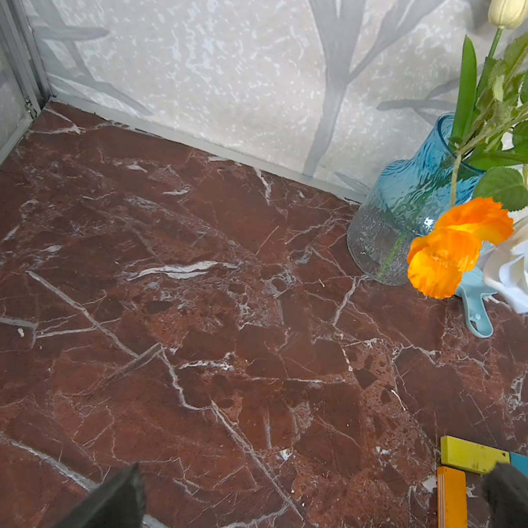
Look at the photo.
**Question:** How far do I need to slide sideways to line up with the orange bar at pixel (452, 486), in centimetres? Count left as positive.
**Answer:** -15.4

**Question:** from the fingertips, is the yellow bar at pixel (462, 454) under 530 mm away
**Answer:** Yep.

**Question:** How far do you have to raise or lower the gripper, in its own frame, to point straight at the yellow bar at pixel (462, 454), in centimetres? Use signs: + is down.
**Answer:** 26.0

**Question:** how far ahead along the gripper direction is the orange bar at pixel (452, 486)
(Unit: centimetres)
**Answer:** 18.7

